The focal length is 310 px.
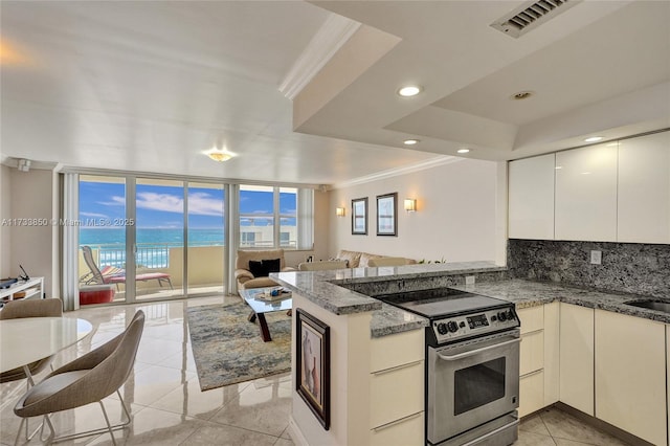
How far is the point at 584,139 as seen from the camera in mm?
2289

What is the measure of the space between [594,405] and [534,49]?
231 cm

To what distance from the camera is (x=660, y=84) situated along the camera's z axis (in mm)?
1847

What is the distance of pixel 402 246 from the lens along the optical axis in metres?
5.43

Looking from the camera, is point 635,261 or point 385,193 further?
point 385,193

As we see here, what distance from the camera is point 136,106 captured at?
99.8 inches

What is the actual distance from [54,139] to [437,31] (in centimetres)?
433

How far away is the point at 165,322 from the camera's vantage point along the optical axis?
15.1ft

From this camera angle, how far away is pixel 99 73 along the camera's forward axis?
2.00 metres

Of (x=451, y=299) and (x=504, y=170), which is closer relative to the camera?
(x=451, y=299)

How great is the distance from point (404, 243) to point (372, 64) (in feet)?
14.1

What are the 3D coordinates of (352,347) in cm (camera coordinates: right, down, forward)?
(8, 55, 137)

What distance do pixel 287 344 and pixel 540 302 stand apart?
2707mm

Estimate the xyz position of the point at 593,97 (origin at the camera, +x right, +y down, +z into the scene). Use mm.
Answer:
(1711, -829, 2055)

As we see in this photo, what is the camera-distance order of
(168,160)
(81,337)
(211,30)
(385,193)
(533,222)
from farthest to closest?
(385,193), (168,160), (533,222), (81,337), (211,30)

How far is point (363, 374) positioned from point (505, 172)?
98.4 inches

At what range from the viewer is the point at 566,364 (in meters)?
2.23

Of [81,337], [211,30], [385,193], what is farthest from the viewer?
[385,193]

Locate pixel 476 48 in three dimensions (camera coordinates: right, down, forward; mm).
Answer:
(561, -690, 1227)

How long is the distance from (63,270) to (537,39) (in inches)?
267

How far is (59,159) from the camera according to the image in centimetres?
458

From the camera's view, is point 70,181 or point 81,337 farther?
point 70,181

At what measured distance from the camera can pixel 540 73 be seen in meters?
1.76
